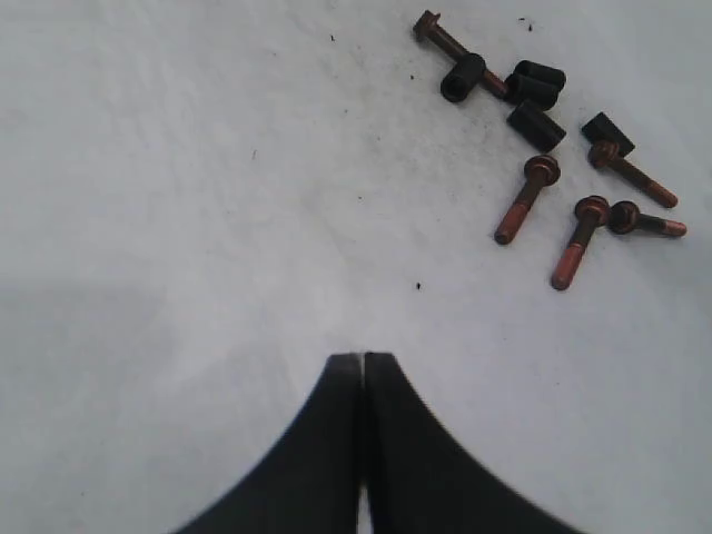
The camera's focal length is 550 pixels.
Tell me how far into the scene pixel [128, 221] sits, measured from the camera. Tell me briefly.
Maybe 19.4 cm.
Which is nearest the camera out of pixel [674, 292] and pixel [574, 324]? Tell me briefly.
pixel [574, 324]
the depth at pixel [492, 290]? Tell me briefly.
Maybe 26.0 cm.
